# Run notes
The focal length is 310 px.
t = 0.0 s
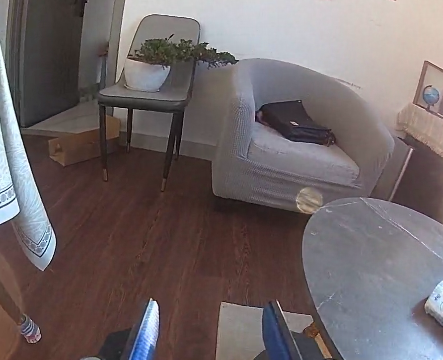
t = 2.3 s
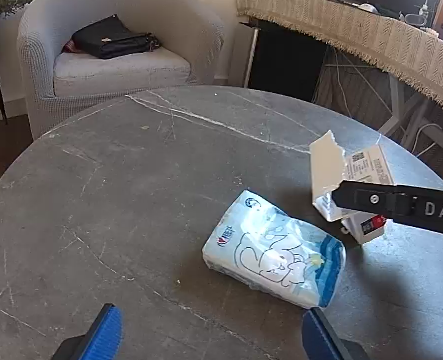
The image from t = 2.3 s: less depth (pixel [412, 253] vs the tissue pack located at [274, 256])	tissue pack located at [274, 256]
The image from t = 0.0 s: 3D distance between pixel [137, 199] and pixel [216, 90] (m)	0.8
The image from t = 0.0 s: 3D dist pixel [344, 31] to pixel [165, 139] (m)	1.2
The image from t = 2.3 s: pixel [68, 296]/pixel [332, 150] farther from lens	pixel [332, 150]
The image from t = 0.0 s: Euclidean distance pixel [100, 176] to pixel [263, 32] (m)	1.2
